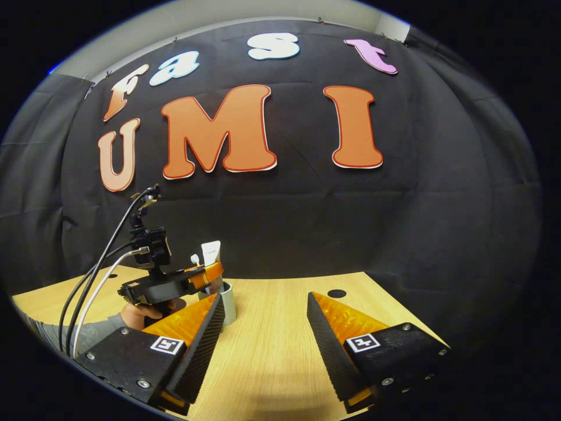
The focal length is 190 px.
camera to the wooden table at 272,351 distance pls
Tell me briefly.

Somewhere near 23.7 centimetres.

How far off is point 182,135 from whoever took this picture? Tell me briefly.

Point 182,135 sits about 47.9 centimetres away.

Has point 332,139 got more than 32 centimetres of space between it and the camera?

Yep.

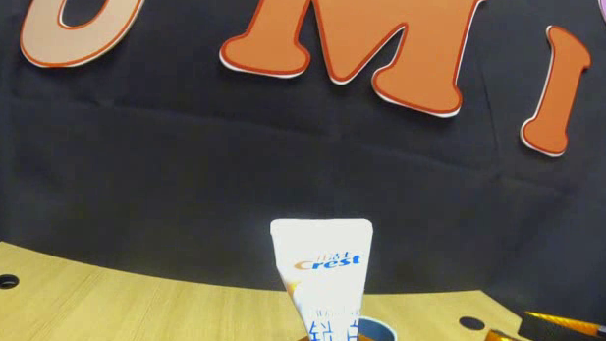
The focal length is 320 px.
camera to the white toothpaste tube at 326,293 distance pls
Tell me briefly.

Somewhere near 11.7 centimetres.

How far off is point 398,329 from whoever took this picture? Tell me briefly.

Point 398,329 sits about 45.4 centimetres away.

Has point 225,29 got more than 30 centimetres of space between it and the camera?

Yep.

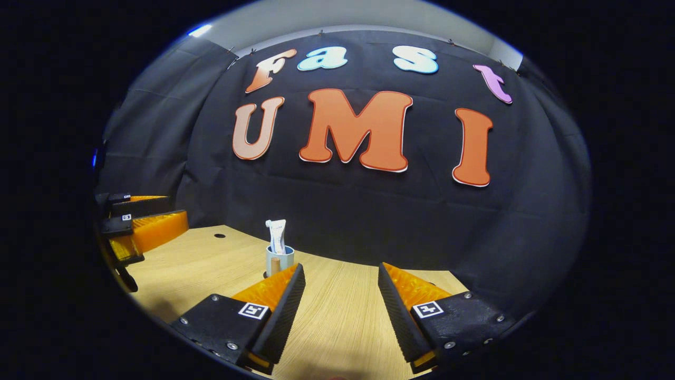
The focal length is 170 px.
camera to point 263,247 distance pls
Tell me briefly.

Somewhere near 60.2 centimetres.

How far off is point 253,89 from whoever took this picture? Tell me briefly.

Point 253,89 sits about 57.8 centimetres away.

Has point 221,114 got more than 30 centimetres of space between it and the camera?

Yep.

